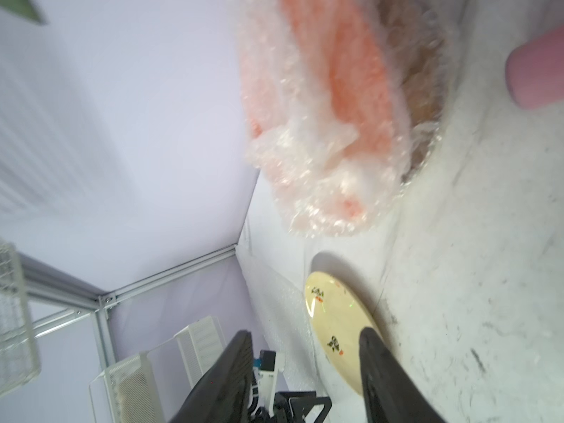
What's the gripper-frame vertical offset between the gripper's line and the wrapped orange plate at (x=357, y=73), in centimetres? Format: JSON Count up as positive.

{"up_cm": 9.1}

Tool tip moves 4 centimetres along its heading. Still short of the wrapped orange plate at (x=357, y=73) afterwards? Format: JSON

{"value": true}

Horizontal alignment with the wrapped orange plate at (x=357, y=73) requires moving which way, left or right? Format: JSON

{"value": "right"}

